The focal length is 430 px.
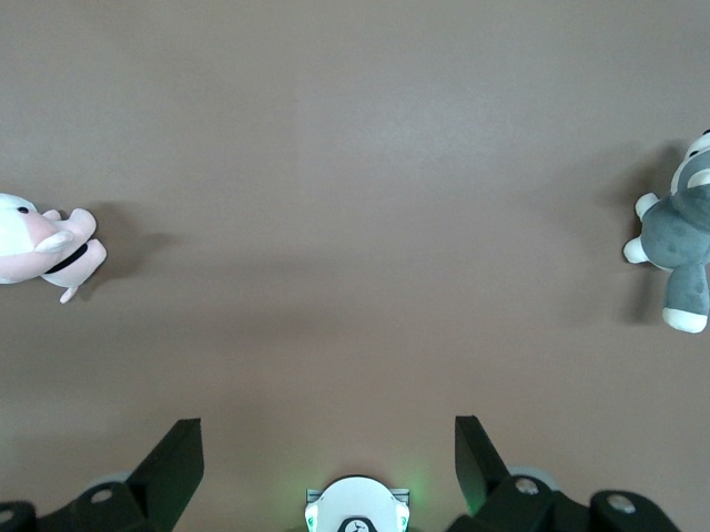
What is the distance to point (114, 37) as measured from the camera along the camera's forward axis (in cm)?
62.5

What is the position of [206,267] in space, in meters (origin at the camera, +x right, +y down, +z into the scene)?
(-0.244, 0.000, 0.693)

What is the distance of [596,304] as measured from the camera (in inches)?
27.81

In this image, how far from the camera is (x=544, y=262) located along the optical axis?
0.69m

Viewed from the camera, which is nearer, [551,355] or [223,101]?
[223,101]

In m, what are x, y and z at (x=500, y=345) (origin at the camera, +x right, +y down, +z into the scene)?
(0.240, 0.130, 0.720)

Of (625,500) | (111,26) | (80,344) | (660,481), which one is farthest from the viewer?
(660,481)

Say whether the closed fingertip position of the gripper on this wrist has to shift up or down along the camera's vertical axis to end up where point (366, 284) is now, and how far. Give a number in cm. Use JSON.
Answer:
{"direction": "up", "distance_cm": 3.3}

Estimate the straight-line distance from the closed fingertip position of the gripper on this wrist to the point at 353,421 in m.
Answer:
0.62

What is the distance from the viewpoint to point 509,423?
748mm

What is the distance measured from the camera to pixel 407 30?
625 millimetres

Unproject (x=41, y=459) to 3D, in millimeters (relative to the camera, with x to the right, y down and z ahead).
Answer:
(-564, 342, 759)

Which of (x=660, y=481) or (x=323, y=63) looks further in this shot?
(x=660, y=481)

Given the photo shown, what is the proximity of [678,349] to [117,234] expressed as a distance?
37.41 inches

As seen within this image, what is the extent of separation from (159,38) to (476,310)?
0.64 metres

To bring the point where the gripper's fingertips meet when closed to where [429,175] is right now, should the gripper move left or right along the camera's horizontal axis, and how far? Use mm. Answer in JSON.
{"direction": "right", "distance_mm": 123}

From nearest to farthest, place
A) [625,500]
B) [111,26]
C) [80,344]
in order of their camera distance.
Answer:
[625,500] < [111,26] < [80,344]

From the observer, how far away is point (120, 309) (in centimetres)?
70.6

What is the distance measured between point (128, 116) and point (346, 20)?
0.36 meters

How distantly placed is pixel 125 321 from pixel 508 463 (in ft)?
2.32

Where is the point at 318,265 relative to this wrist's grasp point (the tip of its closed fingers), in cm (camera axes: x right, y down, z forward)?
(-5.2, -6.4, 52.9)

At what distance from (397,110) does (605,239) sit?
39.1 centimetres

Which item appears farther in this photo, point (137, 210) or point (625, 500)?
point (137, 210)

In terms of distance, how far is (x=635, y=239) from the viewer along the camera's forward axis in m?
0.67

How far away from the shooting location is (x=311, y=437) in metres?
0.75

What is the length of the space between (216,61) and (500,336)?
0.62m

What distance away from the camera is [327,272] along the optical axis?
695 mm
